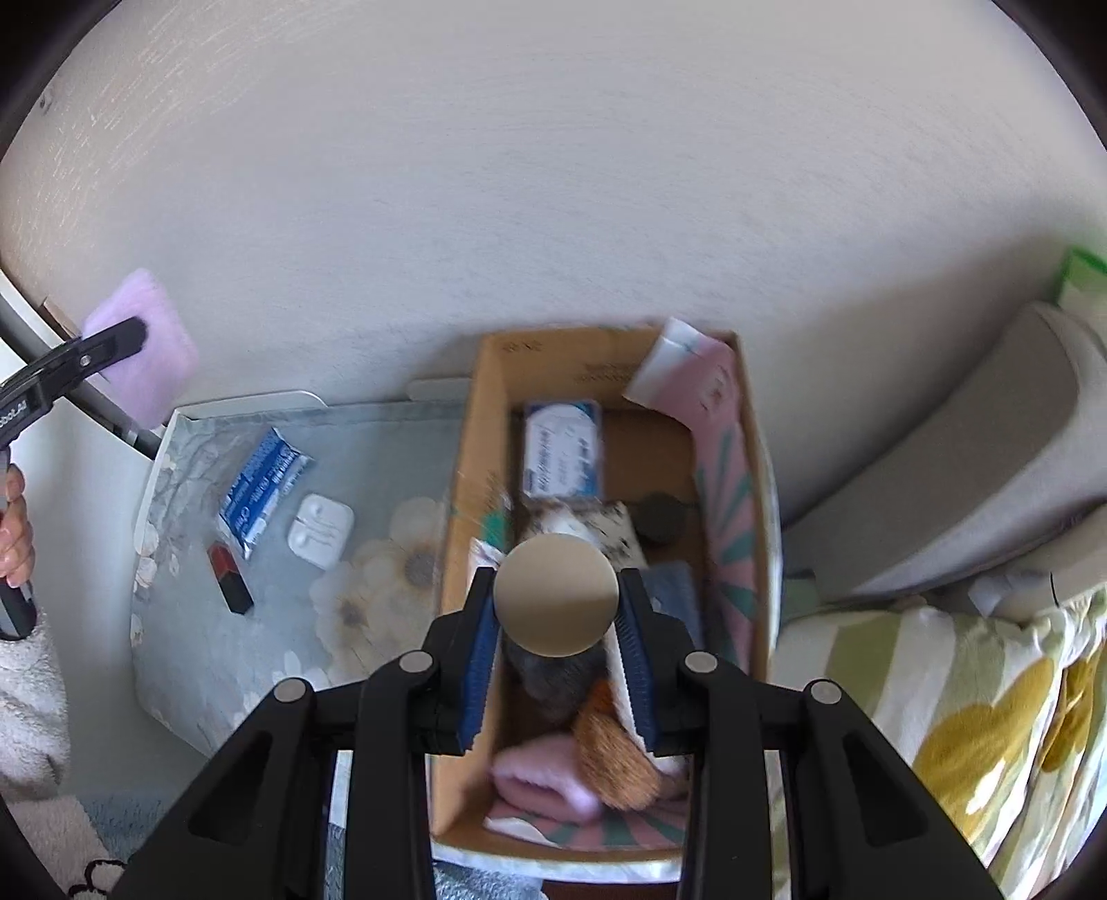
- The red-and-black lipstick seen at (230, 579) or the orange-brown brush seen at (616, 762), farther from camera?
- The red-and-black lipstick.
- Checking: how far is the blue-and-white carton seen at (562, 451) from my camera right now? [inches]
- 11.6 inches.
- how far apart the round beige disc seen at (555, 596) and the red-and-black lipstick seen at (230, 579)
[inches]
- 14.8 inches.
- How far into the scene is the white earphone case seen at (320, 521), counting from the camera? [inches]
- 13.2 inches.
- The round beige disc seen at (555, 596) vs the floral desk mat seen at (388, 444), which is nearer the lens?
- The round beige disc.
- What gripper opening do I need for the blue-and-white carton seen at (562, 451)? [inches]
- 2.1 inches.
